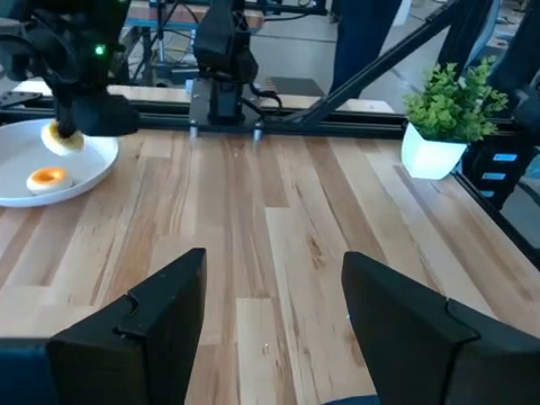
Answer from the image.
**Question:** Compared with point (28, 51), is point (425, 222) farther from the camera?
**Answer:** Yes.

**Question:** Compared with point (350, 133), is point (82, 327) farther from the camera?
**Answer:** No.

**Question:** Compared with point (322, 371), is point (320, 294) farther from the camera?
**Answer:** Yes.

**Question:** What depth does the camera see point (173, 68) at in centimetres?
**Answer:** 250.0 cm.

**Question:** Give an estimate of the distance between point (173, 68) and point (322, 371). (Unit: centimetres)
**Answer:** 254.6 cm.

